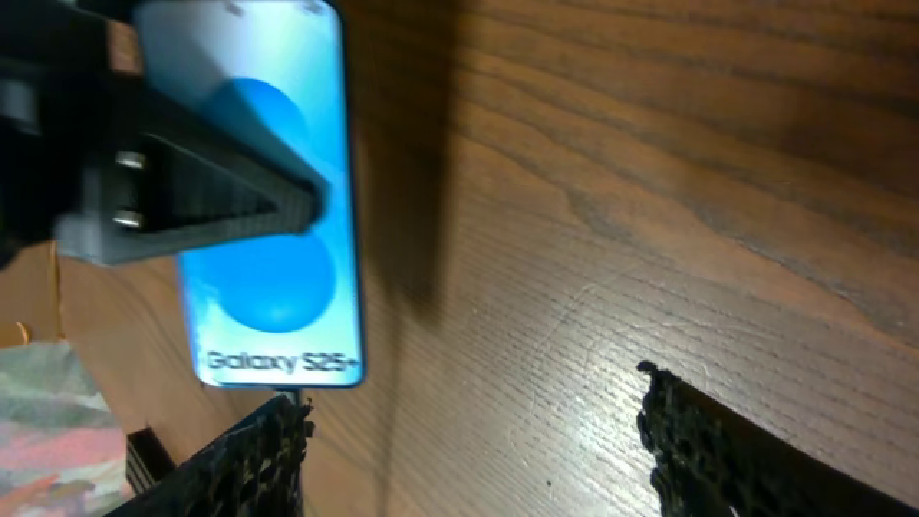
What's the planar correction from the current tool axis to the phone? Report lengths in inches. Use signs: + is left and up.
[2.9, 2.6]
How far forward is the phone, measured from the fingertips along where the gripper points? Report lengths in inches.
4.1
